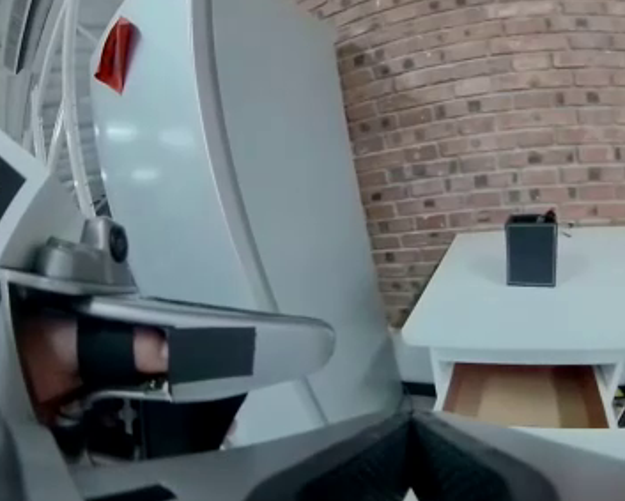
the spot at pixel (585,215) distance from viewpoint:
53 cm.
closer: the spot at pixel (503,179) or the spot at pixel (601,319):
The spot at pixel (601,319).
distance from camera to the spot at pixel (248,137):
52 cm.
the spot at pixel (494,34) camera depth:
56 cm.
